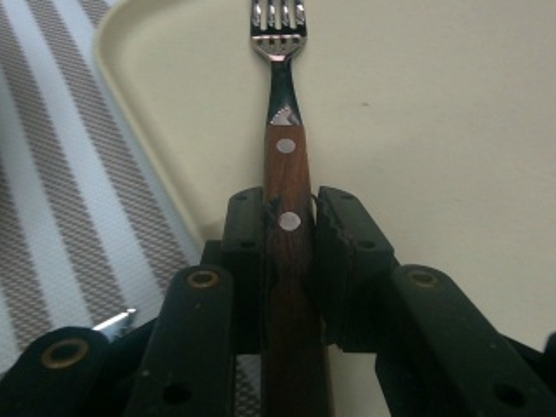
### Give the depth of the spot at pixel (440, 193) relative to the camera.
Maybe 13.2 centimeters.

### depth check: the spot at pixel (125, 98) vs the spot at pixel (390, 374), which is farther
I think the spot at pixel (125, 98).

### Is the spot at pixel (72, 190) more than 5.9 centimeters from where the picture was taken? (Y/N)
Y

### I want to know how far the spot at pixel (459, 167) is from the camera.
Depth: 13.7 centimeters.

